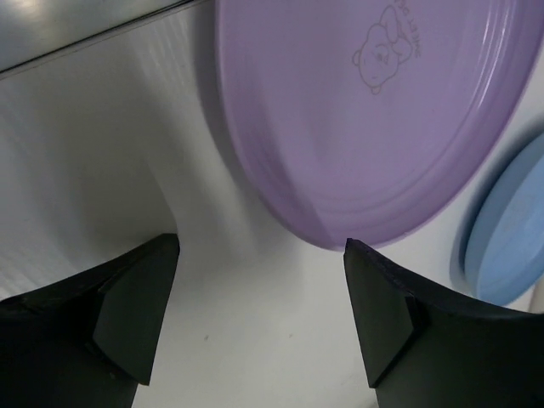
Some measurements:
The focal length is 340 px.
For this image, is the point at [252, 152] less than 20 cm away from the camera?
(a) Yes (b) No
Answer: a
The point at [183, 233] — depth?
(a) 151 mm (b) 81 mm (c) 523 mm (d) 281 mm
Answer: a
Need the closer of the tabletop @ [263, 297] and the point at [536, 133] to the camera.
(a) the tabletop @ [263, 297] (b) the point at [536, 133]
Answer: a
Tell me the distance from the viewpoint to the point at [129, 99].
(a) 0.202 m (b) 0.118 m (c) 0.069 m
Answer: b
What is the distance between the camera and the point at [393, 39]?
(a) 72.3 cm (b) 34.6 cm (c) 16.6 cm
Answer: c
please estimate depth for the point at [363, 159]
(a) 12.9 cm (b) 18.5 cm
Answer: b
